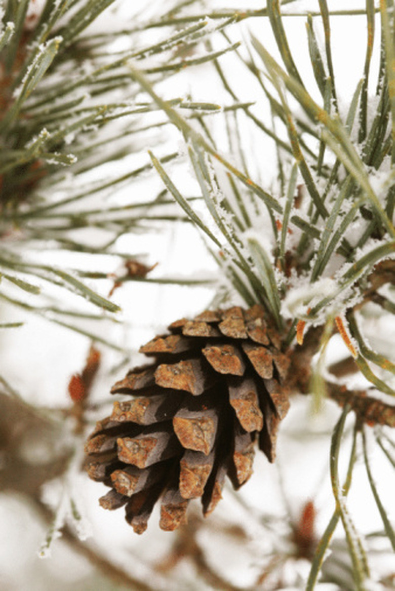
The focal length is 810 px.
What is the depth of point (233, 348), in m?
0.159
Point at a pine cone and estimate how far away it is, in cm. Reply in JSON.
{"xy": [192, 417], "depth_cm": 15.0}
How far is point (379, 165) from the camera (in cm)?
15.3
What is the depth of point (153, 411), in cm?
15.3
